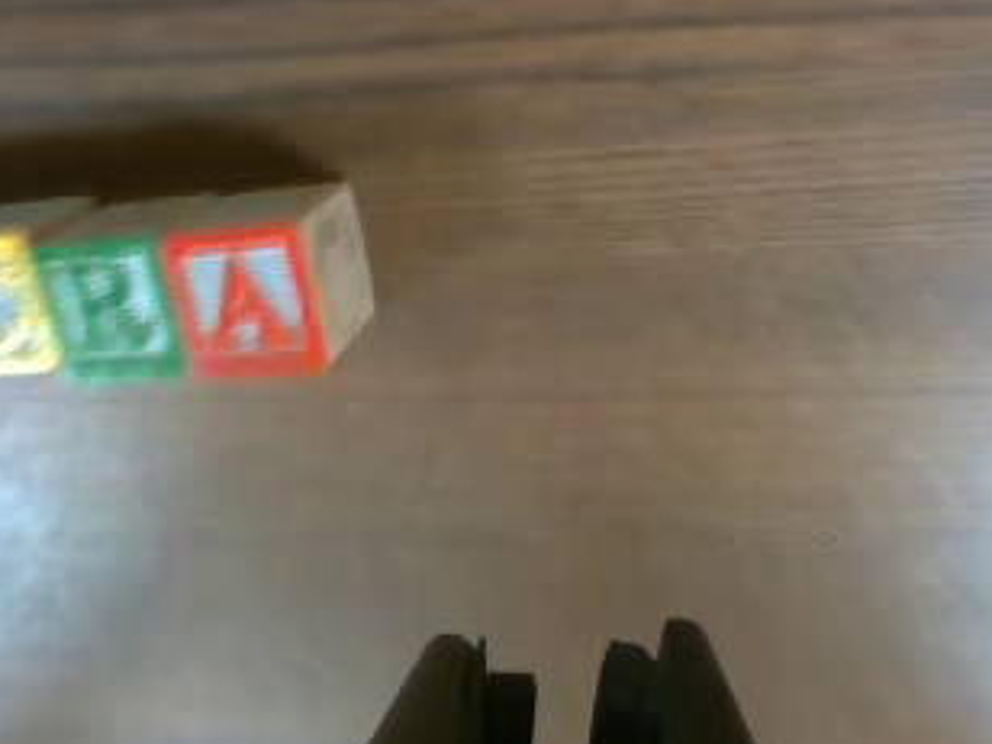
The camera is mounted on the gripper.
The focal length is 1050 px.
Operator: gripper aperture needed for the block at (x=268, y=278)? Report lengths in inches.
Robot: 1.5 inches
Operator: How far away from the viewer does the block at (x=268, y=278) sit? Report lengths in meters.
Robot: 0.202 meters
